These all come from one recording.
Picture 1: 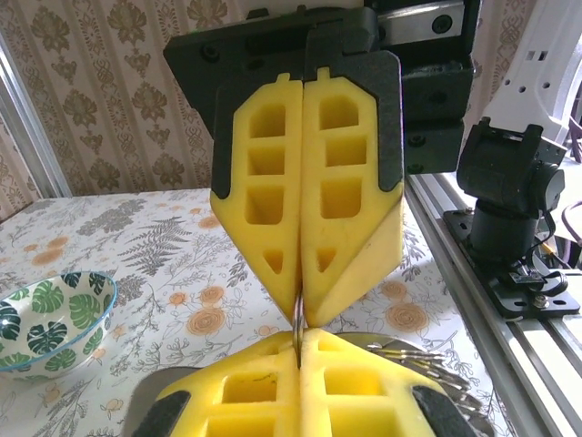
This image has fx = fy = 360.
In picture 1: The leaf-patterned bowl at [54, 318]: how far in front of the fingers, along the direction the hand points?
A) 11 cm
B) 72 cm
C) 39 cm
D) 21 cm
D
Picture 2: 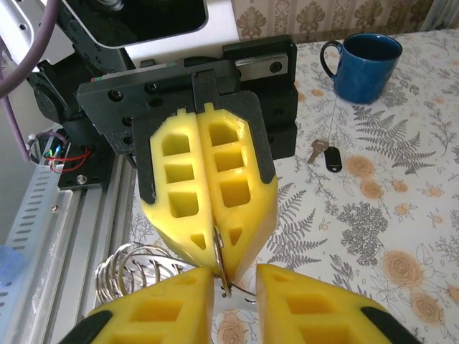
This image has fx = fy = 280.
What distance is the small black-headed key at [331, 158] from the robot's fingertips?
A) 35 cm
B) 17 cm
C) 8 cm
A
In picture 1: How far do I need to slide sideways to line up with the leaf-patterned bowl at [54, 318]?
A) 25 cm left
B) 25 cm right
A
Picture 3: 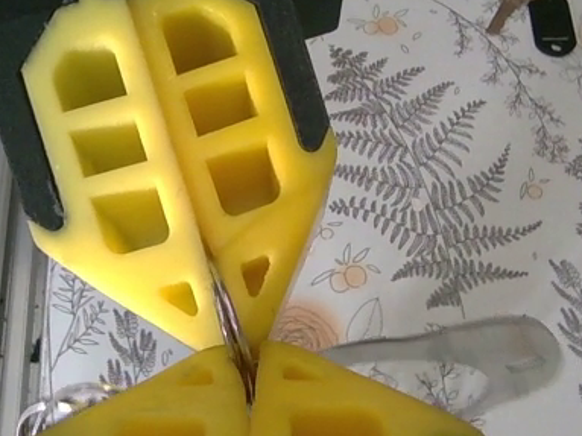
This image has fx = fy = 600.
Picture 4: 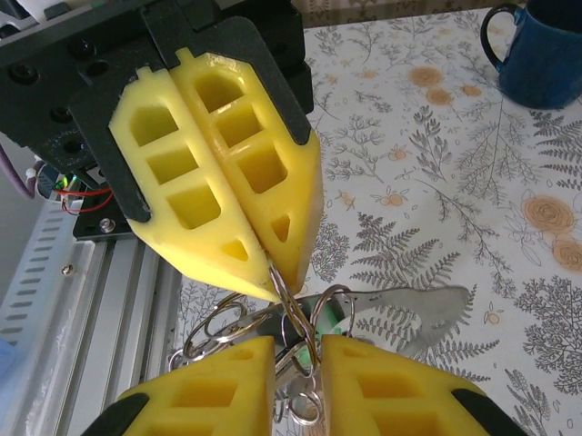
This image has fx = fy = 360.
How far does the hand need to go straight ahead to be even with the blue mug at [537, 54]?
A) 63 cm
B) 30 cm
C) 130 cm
B
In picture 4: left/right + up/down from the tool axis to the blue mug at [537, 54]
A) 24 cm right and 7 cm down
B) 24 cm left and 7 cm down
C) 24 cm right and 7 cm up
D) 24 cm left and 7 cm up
C
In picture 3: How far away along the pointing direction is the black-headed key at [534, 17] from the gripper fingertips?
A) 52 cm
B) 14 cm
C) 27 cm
C
